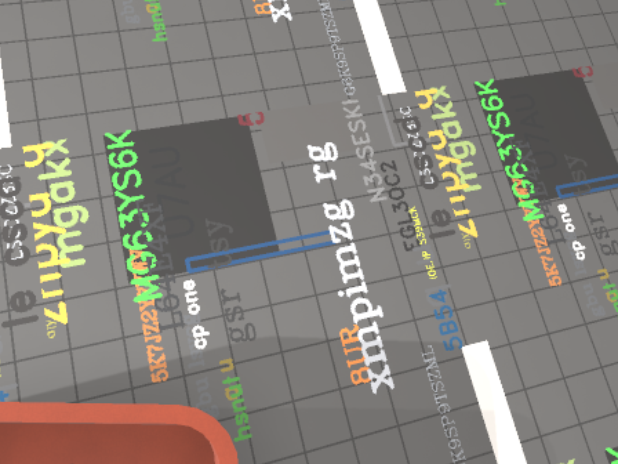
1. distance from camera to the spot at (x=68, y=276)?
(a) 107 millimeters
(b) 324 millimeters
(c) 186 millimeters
(b)
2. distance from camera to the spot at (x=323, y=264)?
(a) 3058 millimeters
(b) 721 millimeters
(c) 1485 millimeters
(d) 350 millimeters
(d)
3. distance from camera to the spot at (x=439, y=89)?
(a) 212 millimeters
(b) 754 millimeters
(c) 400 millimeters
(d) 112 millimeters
(c)
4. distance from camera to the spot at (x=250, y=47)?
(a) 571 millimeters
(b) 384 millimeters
(b)
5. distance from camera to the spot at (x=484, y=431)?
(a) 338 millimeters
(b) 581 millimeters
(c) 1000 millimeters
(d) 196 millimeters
(a)
